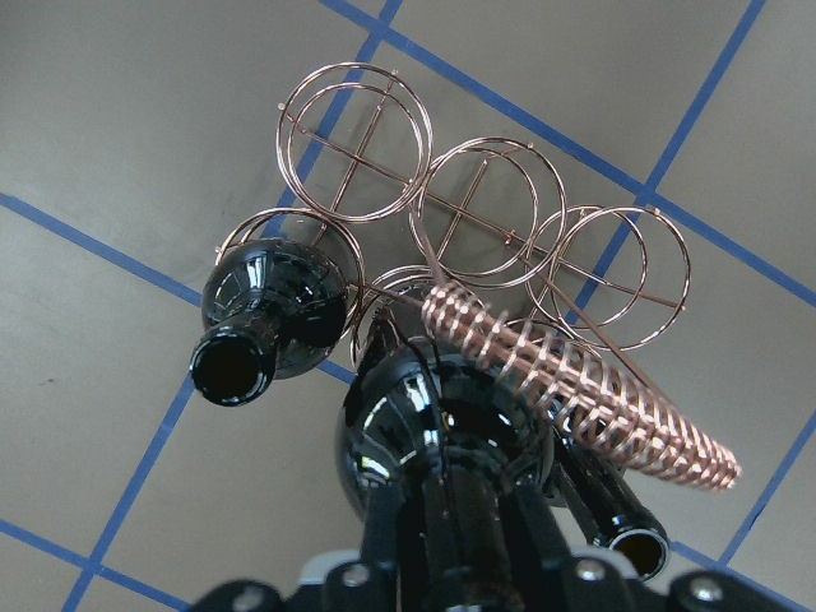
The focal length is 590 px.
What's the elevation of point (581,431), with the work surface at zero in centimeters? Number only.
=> 30.4
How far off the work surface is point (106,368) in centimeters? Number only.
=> 0.0
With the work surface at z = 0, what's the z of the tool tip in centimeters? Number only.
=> 30.6
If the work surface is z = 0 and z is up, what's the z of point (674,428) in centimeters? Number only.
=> 31.4
